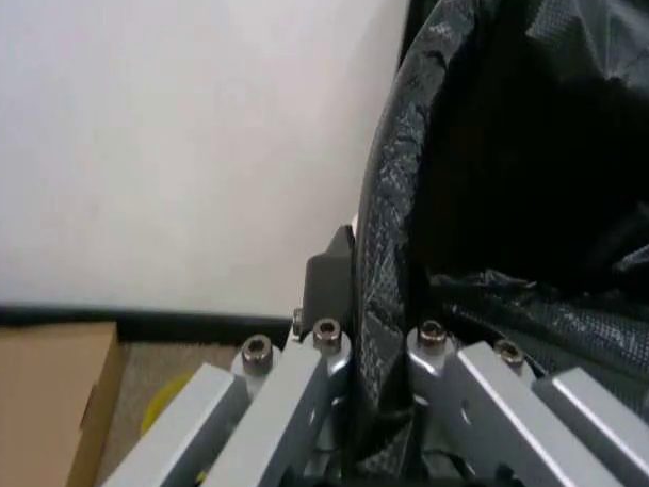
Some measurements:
true distance the surface at x=282, y=415 to the surface at x=184, y=312	517 millimetres
point-to-point distance the surface at x=404, y=352–the surface at x=310, y=155	368 millimetres
the surface at x=253, y=315 to the surface at x=240, y=260 dist	84 millimetres
the surface at x=240, y=260 range from camera	502 millimetres
